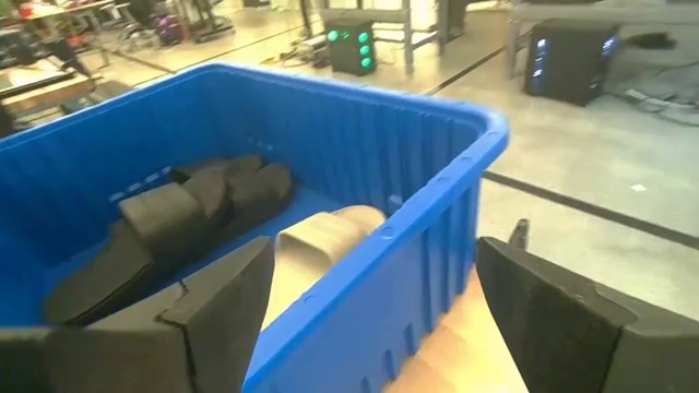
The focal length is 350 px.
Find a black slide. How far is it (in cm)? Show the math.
Position in the image: (186, 217)
Edges: (136, 195), (181, 268)
Span in pixels = sqrt((181 - 136)**2 + (268 - 195)**2) = 86 px
Physical span ~ 11.4 cm
Depth = focal length * physical span / span in pixels = 350 * 11.4 / 86 = 46.4 cm
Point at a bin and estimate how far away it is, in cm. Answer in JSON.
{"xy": [391, 151], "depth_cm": 43.0}
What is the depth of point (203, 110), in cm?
65.3
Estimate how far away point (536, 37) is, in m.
2.404
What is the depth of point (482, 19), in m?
4.409
